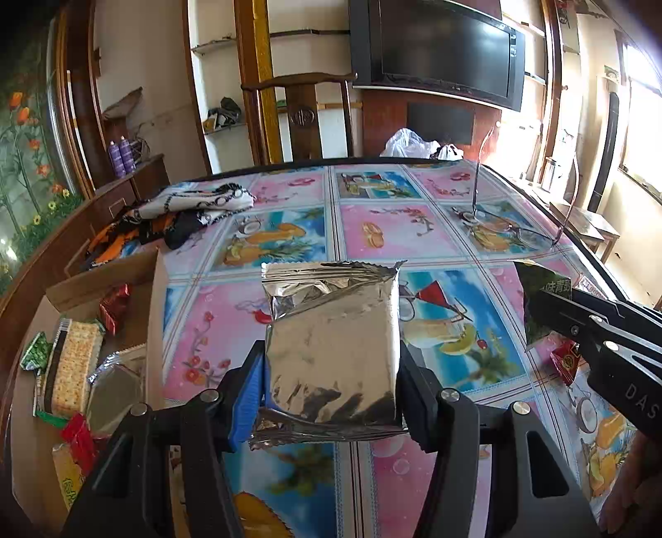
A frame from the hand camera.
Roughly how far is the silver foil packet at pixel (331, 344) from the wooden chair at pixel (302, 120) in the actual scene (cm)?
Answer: 100.5 cm
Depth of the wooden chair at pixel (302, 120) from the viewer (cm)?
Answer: 86.1 cm
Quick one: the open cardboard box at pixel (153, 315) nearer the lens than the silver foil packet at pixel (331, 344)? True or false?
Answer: False
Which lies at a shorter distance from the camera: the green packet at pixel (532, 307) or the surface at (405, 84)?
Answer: The green packet at pixel (532, 307)
